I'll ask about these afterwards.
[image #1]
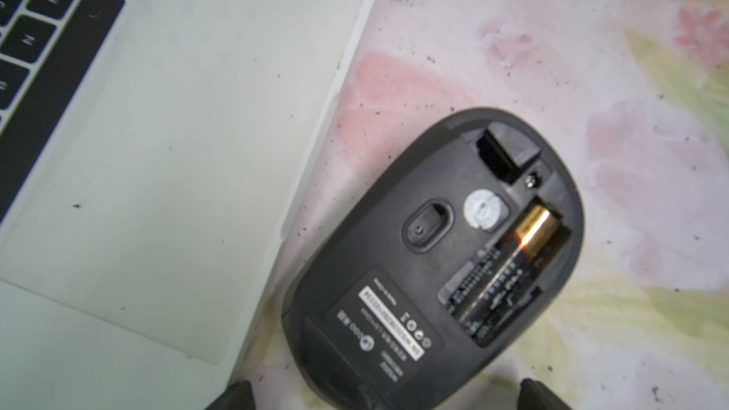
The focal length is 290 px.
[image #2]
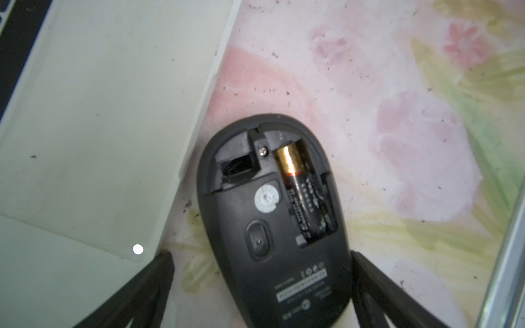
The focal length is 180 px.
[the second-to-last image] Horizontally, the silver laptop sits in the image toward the left.
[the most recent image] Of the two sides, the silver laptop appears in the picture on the left.
